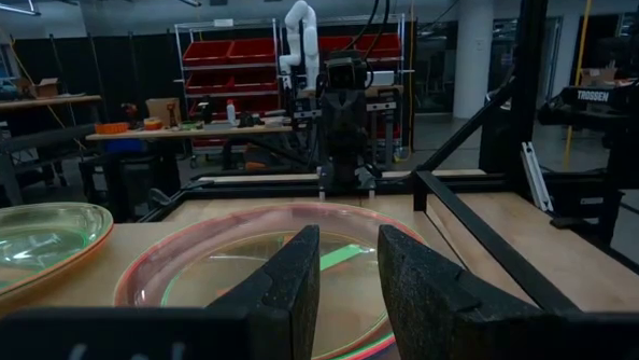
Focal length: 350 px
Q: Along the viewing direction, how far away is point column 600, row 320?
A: 35 mm
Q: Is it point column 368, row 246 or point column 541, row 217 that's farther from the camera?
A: point column 541, row 217
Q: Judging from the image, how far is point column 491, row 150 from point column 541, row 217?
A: 303 mm
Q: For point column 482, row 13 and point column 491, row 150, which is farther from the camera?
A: point column 482, row 13
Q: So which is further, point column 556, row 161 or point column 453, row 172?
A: point column 556, row 161
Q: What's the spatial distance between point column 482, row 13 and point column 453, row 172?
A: 5161 mm
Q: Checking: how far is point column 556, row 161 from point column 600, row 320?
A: 4414 mm
